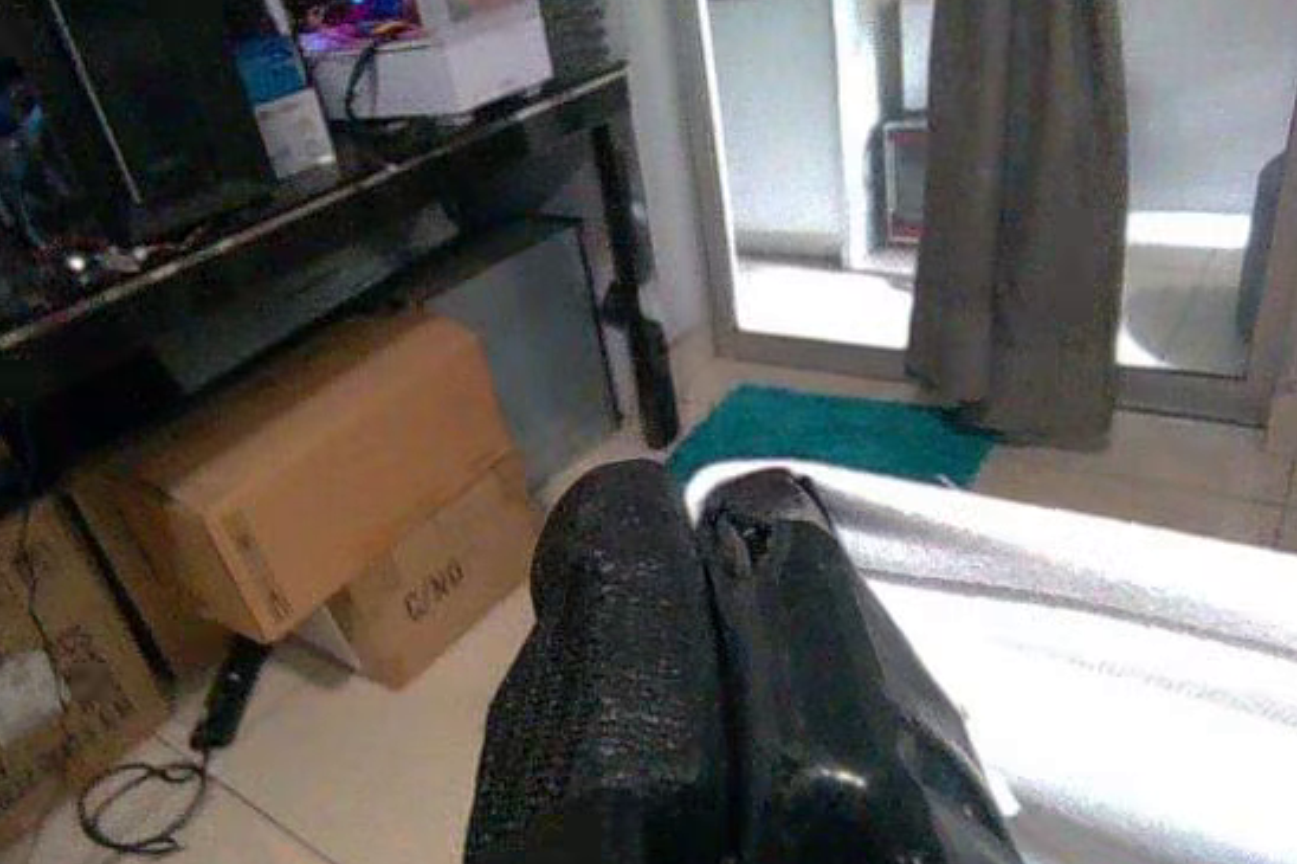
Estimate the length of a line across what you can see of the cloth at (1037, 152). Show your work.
Real size ≈ 23.7 cm
Edges: (931, 146), (1125, 158)
Size in the image = √((1125 − 931)² + (158 − 146)²) = 194 px
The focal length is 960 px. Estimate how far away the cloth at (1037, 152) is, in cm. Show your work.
Distance = focal length × real size / size in the image = 960 × 23.7 / 194 = 117.3 cm
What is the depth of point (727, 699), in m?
0.06
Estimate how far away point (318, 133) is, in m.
1.15
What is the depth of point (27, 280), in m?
0.93
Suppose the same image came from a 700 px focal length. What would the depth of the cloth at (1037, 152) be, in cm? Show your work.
Distance = focal length × real size / size in the image = 700 × 23.7 / 194 = 85.5 cm
